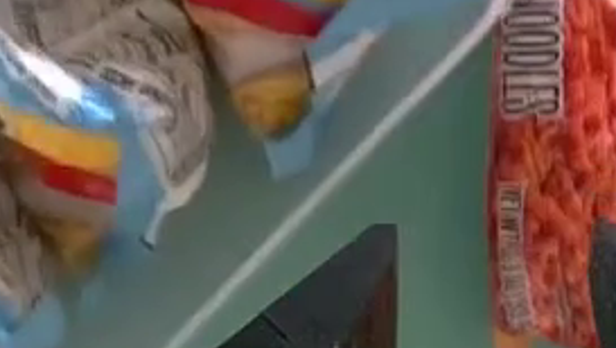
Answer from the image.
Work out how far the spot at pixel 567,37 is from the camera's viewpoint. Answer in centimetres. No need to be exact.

roughly 14 centimetres

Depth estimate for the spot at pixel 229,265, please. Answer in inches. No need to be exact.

roughly 9 inches

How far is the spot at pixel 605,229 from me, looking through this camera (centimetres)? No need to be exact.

roughly 10 centimetres

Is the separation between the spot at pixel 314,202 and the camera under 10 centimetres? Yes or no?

no

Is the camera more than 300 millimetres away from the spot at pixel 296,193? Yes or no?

no

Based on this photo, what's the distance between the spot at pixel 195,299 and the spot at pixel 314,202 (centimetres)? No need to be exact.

roughly 5 centimetres

